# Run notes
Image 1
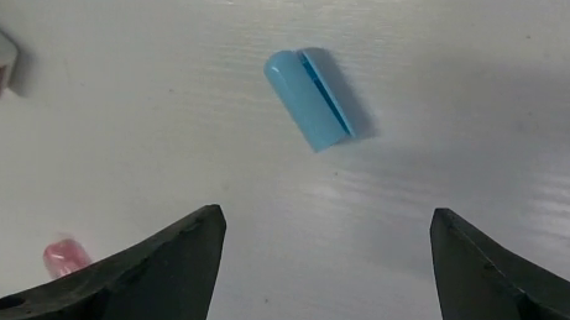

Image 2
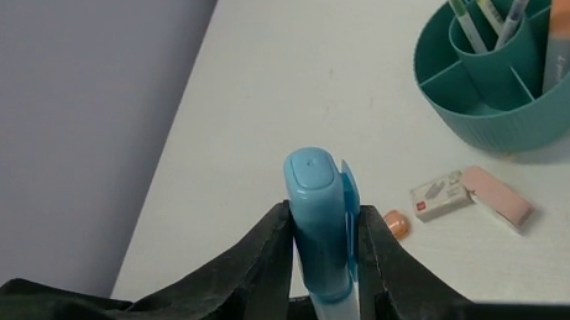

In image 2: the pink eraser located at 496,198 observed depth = 42 cm
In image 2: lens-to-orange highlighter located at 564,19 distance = 38 cm
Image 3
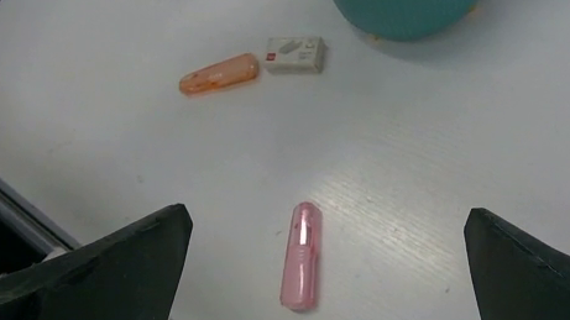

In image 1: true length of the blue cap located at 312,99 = 4 cm
